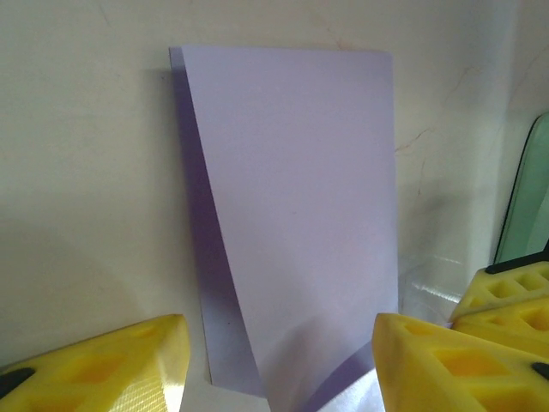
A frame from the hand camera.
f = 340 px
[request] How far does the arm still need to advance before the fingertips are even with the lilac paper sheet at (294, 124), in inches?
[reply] 1.2 inches.
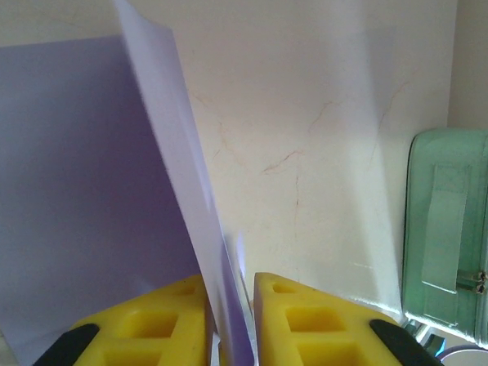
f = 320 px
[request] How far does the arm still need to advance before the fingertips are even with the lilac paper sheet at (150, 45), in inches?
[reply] 2.8 inches.
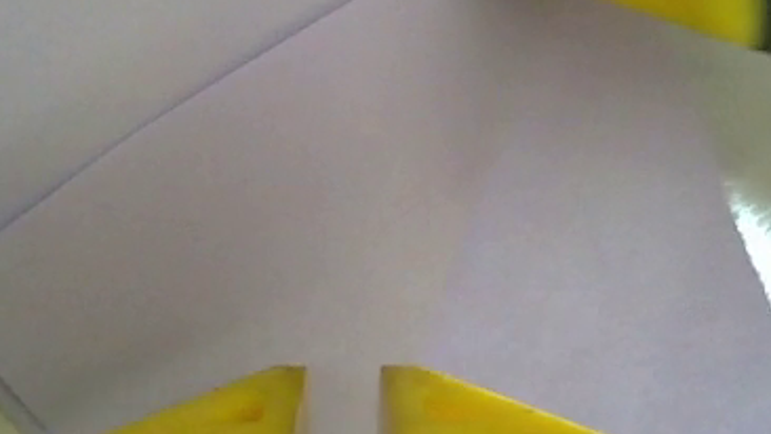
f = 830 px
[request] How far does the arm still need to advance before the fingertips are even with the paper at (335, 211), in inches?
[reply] 1.5 inches.
